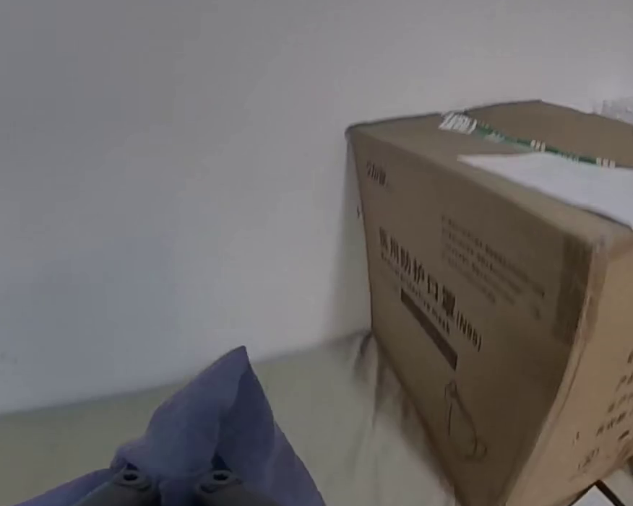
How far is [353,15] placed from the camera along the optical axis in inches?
29.74

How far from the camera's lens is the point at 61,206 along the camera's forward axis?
71.2 centimetres

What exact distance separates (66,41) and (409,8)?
0.688 meters

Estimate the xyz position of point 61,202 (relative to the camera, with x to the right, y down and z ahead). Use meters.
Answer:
(-0.502, -0.112, 0.708)

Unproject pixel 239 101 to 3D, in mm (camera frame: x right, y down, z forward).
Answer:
(-133, -292, 753)

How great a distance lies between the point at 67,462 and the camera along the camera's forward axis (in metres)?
0.690

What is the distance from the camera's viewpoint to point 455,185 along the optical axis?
1.722 ft

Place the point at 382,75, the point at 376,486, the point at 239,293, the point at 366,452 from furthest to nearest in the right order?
1. the point at 239,293
2. the point at 382,75
3. the point at 366,452
4. the point at 376,486

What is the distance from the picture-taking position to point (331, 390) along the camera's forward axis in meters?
0.865

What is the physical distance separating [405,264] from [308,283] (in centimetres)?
27.3

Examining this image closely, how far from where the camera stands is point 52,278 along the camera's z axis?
29.82 inches

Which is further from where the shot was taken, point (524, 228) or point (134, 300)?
point (134, 300)

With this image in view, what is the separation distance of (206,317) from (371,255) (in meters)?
0.399

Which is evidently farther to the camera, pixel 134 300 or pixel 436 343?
pixel 134 300

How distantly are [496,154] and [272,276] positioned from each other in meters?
0.541

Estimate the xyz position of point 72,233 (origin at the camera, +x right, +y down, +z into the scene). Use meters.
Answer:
(-0.495, -0.047, 0.739)

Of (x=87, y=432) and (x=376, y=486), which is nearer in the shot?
(x=376, y=486)

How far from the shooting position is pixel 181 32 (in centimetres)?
67.0

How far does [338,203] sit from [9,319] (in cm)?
80.8

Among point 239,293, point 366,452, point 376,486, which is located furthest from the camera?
point 239,293

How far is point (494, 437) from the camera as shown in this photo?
0.513 metres

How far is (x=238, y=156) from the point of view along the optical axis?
79.4 centimetres

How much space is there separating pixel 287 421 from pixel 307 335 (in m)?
0.256
